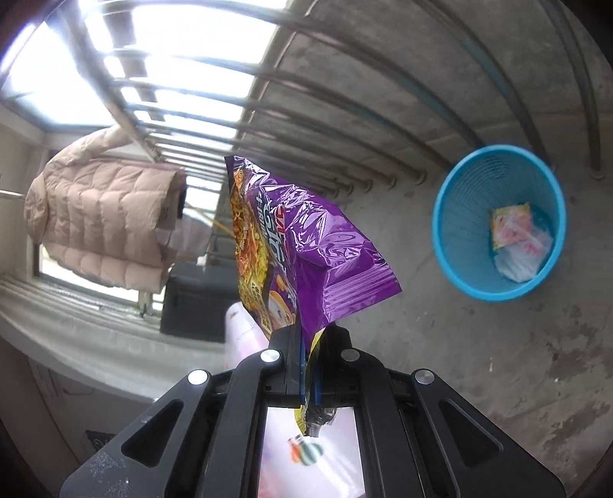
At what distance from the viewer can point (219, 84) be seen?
44.3 centimetres

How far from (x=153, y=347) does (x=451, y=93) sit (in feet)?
4.979

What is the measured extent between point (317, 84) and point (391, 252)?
595 millimetres

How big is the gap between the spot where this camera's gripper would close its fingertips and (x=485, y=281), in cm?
35.4

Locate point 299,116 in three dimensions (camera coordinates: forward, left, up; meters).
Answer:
(0.517, 0.030, 0.336)

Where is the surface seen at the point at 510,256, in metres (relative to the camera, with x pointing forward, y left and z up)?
(0.340, -0.393, -0.009)

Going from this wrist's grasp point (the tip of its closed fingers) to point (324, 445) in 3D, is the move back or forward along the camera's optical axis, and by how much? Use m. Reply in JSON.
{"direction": "forward", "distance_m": 0.049}

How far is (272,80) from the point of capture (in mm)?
364

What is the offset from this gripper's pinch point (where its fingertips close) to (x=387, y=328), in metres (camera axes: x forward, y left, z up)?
(0.606, -0.255, -0.220)

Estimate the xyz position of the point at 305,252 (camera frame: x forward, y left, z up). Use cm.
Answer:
(8.8, 0.2, 0.0)

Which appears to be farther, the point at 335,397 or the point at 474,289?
the point at 474,289

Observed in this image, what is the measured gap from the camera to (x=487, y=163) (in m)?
0.318

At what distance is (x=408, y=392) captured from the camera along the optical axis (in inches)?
2.50

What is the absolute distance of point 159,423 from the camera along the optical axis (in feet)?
0.140

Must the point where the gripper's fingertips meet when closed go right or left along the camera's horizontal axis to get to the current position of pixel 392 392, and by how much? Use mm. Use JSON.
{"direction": "right", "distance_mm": 24}

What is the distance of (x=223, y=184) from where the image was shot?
1605 millimetres

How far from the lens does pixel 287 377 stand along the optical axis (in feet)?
0.239

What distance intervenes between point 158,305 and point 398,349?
65.61 inches

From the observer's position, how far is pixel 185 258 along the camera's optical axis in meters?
1.413

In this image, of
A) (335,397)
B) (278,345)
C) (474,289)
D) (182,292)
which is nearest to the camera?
(335,397)

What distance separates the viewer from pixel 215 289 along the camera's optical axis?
111.8 centimetres

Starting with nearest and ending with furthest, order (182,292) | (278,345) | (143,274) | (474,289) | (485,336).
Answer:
(278,345) < (474,289) < (485,336) < (143,274) < (182,292)

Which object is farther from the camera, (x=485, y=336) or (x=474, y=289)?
(x=485, y=336)

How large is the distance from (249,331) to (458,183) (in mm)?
565

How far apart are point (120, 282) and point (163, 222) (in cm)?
33.7

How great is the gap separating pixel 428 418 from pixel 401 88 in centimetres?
64.4

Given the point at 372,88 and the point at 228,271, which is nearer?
the point at 372,88
